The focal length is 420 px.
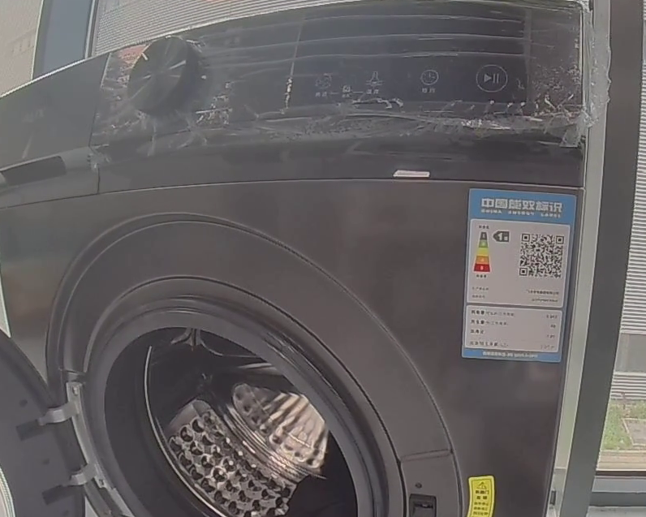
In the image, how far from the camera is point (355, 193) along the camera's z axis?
0.919 feet

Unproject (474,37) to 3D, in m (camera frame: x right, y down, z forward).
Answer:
(0.084, -0.141, 0.240)

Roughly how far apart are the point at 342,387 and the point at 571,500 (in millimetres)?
784

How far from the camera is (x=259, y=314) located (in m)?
0.336

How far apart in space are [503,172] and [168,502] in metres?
0.511

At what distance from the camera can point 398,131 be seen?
259mm

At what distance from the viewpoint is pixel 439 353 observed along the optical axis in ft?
0.890

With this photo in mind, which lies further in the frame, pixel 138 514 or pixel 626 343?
pixel 626 343

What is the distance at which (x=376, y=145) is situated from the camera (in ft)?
0.879

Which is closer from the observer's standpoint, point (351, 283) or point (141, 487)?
point (351, 283)

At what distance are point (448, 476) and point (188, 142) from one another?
12.42 inches

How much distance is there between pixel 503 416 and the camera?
0.847ft

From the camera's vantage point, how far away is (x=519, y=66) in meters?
0.227

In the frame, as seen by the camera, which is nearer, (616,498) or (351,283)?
(351,283)

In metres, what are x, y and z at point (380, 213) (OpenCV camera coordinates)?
(0.036, -0.029, 0.275)

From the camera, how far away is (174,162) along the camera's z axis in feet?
1.092

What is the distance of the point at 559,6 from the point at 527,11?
22 mm

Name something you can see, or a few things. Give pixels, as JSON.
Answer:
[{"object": "drum", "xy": [250, 450]}]
